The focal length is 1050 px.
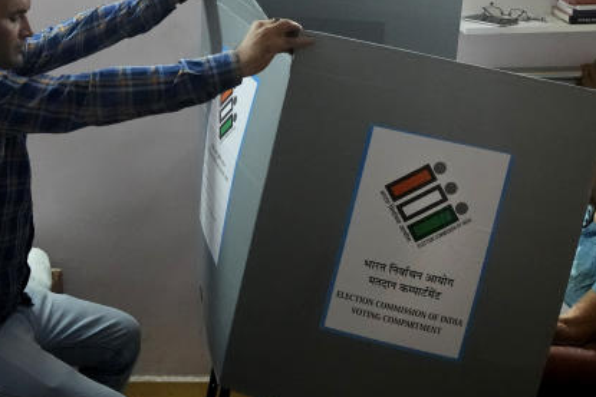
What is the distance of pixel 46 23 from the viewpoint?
2.67 metres

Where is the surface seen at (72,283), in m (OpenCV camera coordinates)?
(-0.61, 0.23, 2.89)

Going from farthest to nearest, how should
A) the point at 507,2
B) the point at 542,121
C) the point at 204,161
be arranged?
the point at 507,2, the point at 204,161, the point at 542,121

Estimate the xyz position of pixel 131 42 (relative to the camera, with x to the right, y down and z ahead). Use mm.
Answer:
(-419, -396, 2675)

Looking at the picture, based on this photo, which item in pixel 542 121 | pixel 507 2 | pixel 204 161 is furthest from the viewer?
pixel 507 2

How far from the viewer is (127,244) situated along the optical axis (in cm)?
285

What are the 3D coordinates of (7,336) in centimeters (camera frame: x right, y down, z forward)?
(-54, 26, 201)

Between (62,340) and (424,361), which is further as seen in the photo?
(62,340)

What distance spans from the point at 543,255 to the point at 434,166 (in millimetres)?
237

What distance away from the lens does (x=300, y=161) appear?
1580 mm

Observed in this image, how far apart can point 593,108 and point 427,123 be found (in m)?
0.26

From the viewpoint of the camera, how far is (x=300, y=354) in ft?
5.68

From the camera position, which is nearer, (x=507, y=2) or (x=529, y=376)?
(x=529, y=376)

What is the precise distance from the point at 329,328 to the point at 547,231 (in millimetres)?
386

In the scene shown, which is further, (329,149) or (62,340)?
(62,340)

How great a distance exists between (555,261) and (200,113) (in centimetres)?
101

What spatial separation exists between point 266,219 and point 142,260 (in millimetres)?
1306

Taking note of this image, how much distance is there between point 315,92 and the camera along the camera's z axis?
1.54 m

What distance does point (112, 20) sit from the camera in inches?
87.1

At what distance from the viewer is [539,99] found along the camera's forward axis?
156 cm

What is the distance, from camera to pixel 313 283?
1.67 m

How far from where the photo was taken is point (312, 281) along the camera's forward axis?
1671 mm

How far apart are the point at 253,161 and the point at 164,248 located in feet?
4.06
